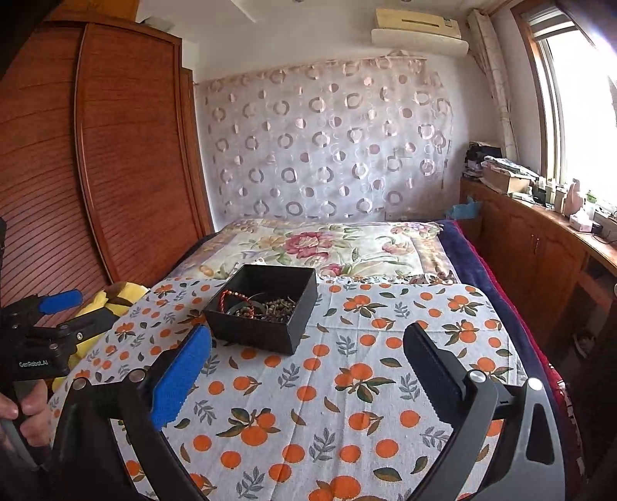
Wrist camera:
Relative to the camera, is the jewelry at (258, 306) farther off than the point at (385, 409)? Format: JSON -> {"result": true}
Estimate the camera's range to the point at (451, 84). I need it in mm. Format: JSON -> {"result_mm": 1393}
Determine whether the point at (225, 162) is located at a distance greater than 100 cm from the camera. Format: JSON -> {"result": true}
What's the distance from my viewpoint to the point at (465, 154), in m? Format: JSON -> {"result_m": 1.669}
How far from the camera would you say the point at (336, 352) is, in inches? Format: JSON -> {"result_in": 11.2}
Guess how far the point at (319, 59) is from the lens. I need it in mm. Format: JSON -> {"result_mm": 1531}
